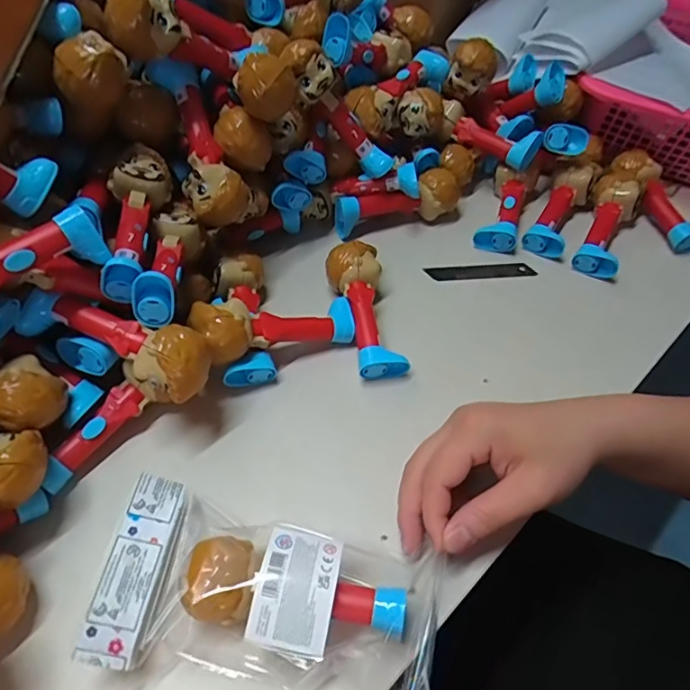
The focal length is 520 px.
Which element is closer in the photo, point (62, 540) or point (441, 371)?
point (62, 540)

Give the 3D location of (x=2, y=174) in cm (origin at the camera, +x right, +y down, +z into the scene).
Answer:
(-19.8, -9.8, 30.1)

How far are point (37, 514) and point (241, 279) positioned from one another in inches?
8.45

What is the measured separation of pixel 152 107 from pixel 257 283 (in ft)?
0.493

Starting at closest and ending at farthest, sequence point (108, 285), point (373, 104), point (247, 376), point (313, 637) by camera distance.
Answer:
point (313, 637), point (108, 285), point (247, 376), point (373, 104)

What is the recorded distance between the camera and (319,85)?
417 millimetres

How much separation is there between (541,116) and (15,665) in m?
0.615

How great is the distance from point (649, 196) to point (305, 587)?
1.596 feet

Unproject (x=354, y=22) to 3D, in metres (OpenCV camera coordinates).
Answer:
(0.010, -0.334, 0.540)

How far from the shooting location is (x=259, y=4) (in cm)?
44.1

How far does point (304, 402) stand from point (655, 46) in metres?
0.586

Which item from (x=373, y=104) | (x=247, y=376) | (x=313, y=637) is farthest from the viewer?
(x=373, y=104)

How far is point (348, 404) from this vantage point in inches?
15.97

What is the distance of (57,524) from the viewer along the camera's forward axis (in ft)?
1.084

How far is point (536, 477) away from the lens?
293mm

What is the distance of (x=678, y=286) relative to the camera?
1.593ft

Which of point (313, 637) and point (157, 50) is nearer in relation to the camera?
point (313, 637)

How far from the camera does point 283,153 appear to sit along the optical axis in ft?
1.508

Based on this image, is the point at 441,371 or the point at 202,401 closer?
the point at 202,401

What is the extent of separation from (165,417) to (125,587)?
122mm

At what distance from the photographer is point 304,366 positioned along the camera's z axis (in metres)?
0.411

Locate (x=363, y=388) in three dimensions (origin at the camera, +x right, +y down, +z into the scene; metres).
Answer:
(0.014, 0.034, 0.407)

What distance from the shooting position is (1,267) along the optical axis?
0.955 ft
